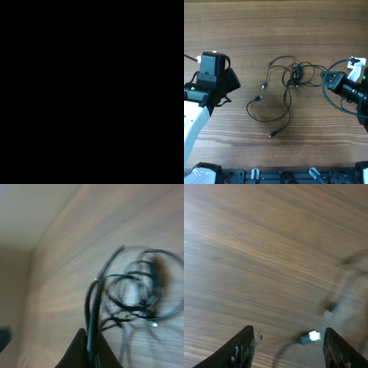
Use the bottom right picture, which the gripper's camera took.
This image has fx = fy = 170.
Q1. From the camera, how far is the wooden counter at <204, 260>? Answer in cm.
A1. 22.8 cm

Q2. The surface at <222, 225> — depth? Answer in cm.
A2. 23.4 cm

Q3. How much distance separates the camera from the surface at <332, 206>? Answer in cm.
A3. 26.8 cm

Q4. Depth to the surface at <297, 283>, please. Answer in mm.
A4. 251 mm

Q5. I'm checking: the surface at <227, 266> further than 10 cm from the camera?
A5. Yes

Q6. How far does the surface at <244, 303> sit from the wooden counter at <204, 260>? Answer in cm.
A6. 7.7 cm

